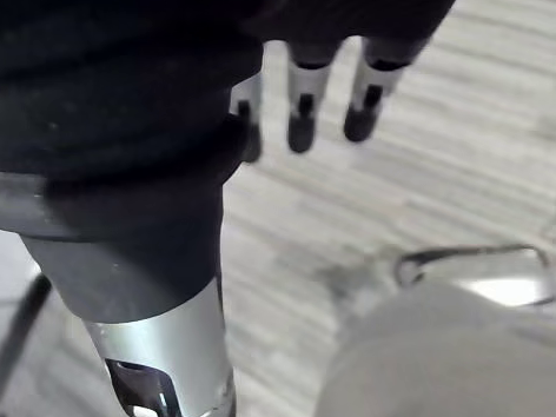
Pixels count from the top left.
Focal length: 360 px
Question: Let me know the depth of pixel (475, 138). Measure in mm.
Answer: Maybe 557 millimeters.

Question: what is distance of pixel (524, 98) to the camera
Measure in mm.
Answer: Approximately 543 millimeters.

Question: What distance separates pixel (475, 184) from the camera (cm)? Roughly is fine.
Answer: Maybe 55 centimeters.

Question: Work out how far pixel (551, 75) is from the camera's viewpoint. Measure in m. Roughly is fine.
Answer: The camera is 0.54 meters from pixel (551, 75).

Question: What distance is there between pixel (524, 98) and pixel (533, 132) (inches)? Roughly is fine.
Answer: Somewhere around 2 inches.

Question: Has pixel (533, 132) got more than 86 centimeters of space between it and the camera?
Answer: no

